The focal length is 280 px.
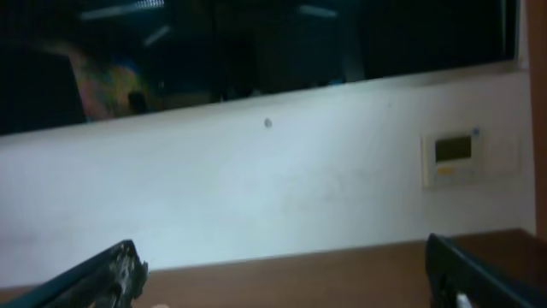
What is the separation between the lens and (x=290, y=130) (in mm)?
639

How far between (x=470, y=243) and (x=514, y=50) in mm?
430

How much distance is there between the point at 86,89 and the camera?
25.01 inches

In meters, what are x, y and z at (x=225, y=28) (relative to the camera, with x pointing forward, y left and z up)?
(0.597, 0.099, 0.268)

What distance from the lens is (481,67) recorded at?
58.9 centimetres

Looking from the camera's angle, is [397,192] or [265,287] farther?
[397,192]

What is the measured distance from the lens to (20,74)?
634mm

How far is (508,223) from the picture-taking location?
2.178 feet

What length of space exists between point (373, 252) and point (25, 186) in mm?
877

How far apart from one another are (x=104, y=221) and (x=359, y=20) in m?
0.768

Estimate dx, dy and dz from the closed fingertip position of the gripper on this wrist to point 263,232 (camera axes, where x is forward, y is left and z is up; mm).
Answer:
(597, 18, -163)

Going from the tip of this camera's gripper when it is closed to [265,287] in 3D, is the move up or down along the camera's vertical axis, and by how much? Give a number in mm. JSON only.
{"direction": "down", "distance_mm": 249}

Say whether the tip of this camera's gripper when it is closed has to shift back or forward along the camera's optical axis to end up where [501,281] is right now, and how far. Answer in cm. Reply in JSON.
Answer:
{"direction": "back", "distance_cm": 3.1}

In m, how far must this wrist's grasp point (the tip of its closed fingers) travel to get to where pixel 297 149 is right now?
0.558

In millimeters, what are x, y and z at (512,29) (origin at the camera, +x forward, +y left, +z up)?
(572, -502, 256)

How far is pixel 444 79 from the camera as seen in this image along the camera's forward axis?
59.8cm

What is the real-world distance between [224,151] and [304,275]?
0.330 m

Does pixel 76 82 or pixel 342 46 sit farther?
pixel 76 82

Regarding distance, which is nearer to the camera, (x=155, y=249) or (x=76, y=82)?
(x=76, y=82)

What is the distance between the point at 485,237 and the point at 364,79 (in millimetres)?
472

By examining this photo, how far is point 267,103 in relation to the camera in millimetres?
629

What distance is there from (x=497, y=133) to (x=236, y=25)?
62.3cm

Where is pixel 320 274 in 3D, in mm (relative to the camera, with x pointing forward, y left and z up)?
(602, -109, -264)

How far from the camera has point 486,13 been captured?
56.9 centimetres

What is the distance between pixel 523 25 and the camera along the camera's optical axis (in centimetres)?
56.9
